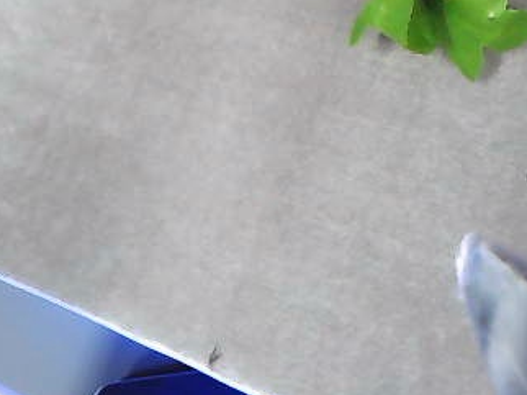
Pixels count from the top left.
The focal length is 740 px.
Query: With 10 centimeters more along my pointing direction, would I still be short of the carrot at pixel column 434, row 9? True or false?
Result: True
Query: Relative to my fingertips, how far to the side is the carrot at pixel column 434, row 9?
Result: My estimate is 10.3 centimeters right.
